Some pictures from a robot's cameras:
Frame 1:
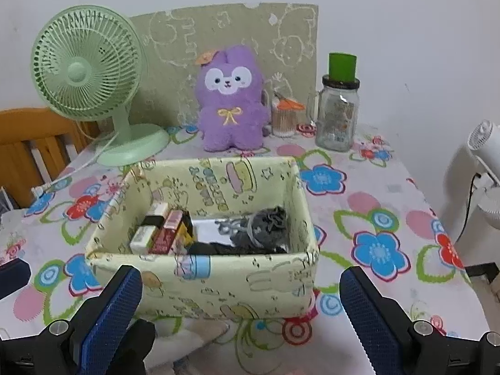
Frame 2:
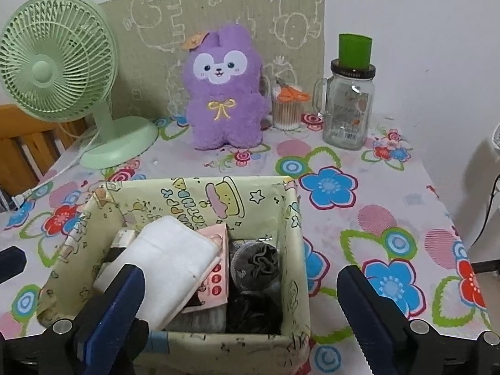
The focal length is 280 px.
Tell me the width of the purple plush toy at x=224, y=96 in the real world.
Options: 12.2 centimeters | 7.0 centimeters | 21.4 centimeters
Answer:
12.2 centimeters
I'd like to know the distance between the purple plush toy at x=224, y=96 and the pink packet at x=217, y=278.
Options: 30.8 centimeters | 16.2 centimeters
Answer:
30.8 centimeters
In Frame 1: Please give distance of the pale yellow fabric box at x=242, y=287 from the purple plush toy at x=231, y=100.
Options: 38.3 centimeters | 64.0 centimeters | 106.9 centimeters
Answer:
38.3 centimeters
